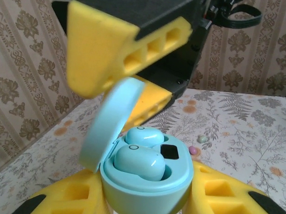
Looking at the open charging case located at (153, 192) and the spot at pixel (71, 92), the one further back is the spot at pixel (71, 92).
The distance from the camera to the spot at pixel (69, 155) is 18.4 in.
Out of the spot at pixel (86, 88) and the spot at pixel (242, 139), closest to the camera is the spot at pixel (86, 88).
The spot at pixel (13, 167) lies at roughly 18.0 in from the camera.
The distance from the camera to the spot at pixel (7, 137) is 19.4 in.
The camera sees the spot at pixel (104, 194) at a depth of 2.7 in.
